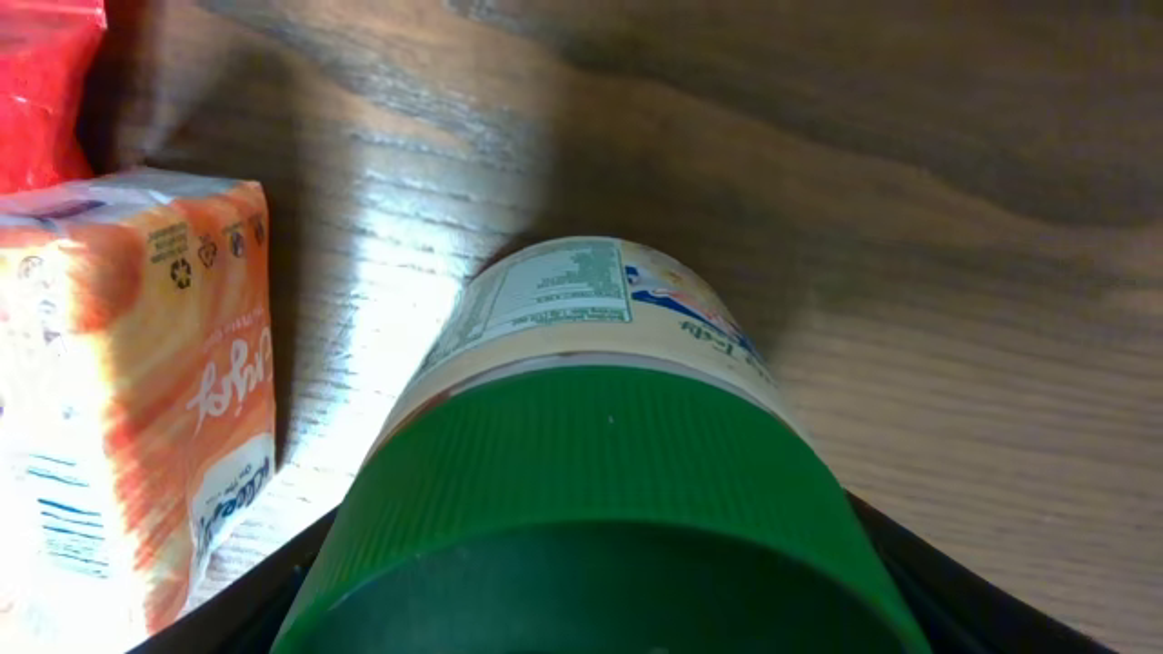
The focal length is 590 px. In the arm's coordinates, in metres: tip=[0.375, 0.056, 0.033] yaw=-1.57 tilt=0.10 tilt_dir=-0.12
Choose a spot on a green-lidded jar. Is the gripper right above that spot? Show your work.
Green-lidded jar: at (600, 475)
Going straight down, the gripper lands at: (574, 411)
Error right in the picture ≈ 0.002 m
Error up in the picture ≈ 0.031 m (as if seen from straight overhead; perspective puts the point's pixel below the landing spot)
Picture right, in the arm's axes = (cos(yaw), sin(yaw)) = (cos(-1.57), sin(-1.57)) = (0.001, -1.000)
Picture up, in the arm's axes = (-sin(yaw), cos(yaw)) = (1.000, 0.001)
Move = error right × picture right + error up × picture up = 0.002 × (0.001, -1.000) + 0.031 × (1.000, 0.001) = (0.031, -0.002) m
Target = tip + move = (0.375, 0.056) + (0.031, -0.002) = (0.406, 0.054) m
Length of the move = √(0.031² + (-0.002)²) = 0.031 m
Lined up (within 0.02 m)? 0.031 ≥ 0.02, so no
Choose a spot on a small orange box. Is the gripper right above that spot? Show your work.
Small orange box: at (137, 384)
Going straight down, the gripper lands at: (574, 411)
Error right in the picture ≈ -0.063 m
Error up in the picture ≈ 0.028 m
Picture right, in the arm's axes = (cos(yaw), sin(yaw)) = (cos(-1.57), sin(-1.57)) = (0.001, -1.000)
Picture up, in the arm's axes = (-sin(yaw), cos(yaw)) = (1.000, 0.001)
Move = error right × picture right + error up × picture up = -0.063 × (0.001, -1.000) + 0.028 × (1.000, 0.001) = (0.028, 0.063) m
Target = tip + move = (0.375, 0.056) + (0.028, 0.063) = (0.403, 0.119) m
Length of the move = √(0.028² + 0.063²) = 0.069 m
Lined up (within 0.02 m)? 0.069 ≥ 0.02, so no
